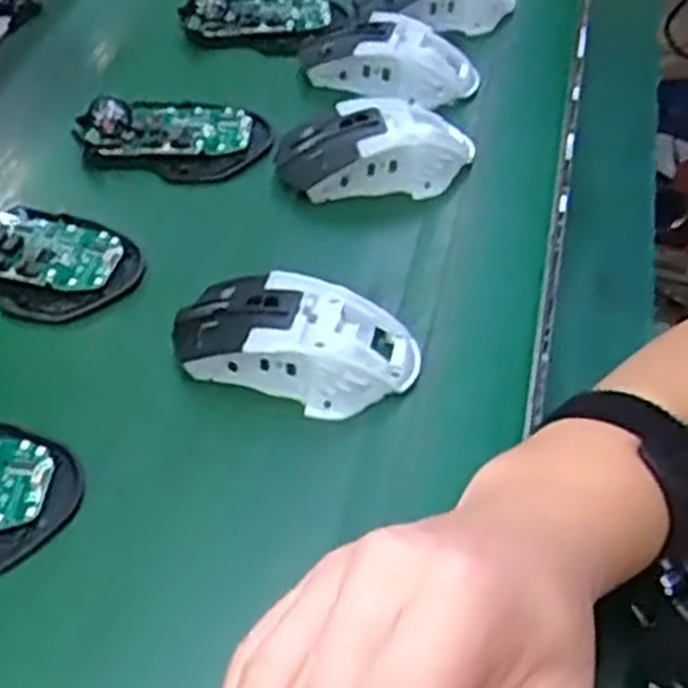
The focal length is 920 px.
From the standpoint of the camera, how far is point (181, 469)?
1.339ft

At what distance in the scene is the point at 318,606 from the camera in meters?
0.260

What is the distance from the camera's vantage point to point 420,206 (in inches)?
21.23

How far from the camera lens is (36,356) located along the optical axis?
443 mm

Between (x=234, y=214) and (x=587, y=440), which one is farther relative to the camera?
(x=234, y=214)

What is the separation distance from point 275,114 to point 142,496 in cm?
31.4

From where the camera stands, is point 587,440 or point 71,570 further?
point 71,570

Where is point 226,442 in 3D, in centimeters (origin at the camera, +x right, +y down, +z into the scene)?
(-5.4, 4.5, 41.8)

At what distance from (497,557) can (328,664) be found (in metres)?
0.055

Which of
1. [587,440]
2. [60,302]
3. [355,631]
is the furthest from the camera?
[60,302]

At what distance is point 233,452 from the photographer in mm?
415

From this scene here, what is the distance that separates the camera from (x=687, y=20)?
3.470 feet

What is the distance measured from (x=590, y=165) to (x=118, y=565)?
1.192 ft

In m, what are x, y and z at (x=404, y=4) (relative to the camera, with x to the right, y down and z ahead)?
(0.041, -0.231, 0.620)

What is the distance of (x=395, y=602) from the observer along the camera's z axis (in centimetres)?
24.7

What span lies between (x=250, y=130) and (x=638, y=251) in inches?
9.55

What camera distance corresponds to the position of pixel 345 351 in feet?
1.368

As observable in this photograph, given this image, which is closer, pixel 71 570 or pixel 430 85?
pixel 71 570

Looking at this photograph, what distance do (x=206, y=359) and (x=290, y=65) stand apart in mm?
268

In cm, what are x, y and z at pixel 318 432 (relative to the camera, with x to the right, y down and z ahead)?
(-1.2, 4.0, 42.3)

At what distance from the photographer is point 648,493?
12.52 inches

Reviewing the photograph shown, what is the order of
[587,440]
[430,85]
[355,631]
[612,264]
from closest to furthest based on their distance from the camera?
[355,631], [587,440], [612,264], [430,85]

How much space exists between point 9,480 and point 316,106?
318mm
